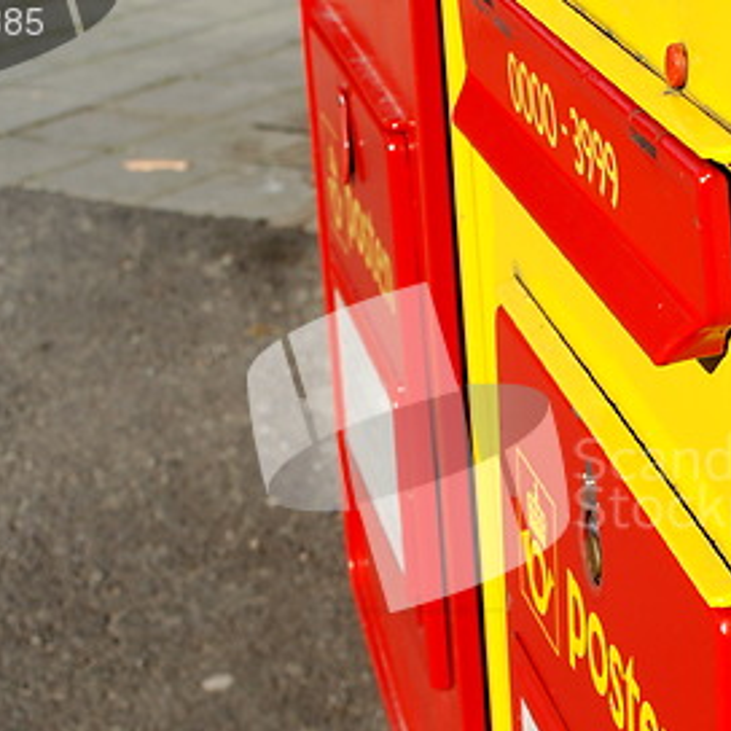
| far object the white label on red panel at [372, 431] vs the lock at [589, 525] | the white label on red panel |
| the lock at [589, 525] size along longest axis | 5.6 centimetres |
